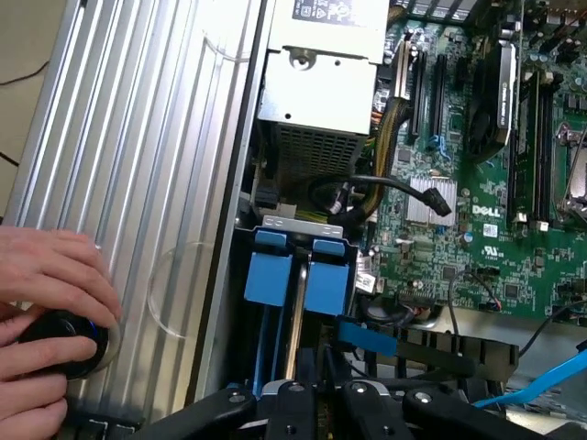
deeper object, point (62, 323) vs point (454, 37) ... Point (454, 37)
depth to point (22, 60) ... 133.8cm
extra camera distance point (417, 13) compared to point (293, 73) ... 16.5cm
foreground pick, point (167, 145) vs point (360, 225) ... Point (360, 225)
